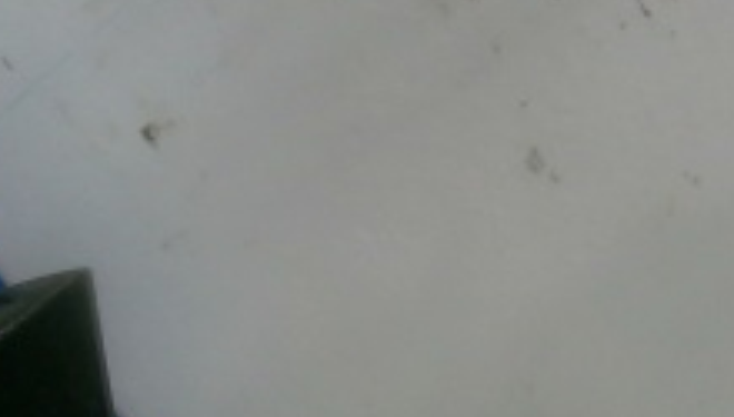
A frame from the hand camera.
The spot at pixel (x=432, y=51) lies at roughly 26.7 cm from the camera.
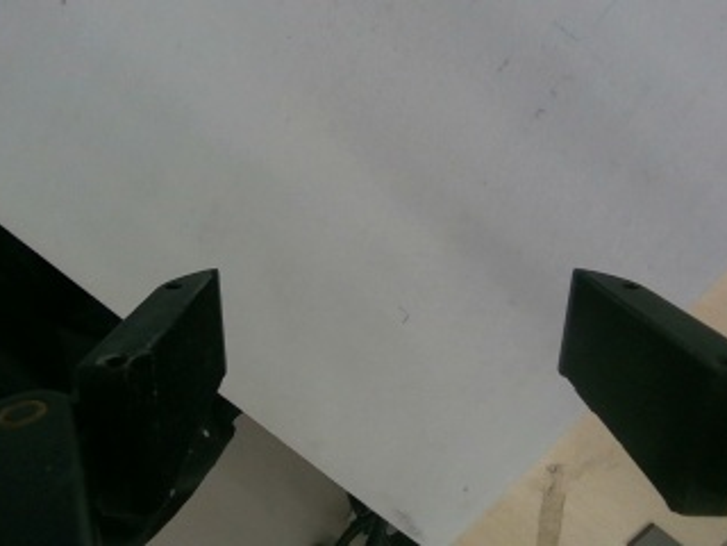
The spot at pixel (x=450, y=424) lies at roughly 26.1 cm from the camera.
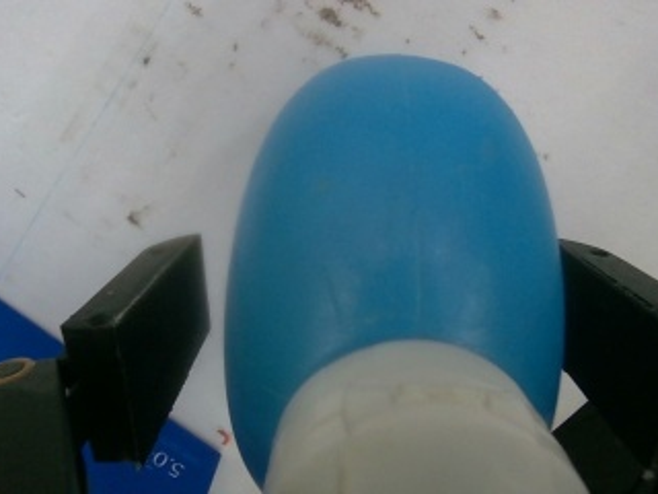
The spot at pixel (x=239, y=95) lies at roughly 20.7 cm from the camera.
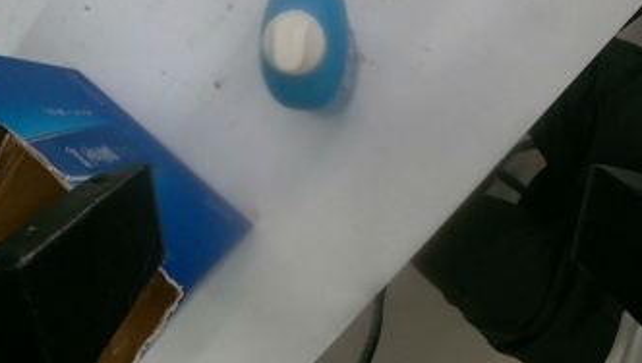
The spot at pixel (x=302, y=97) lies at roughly 23.7 cm from the camera.
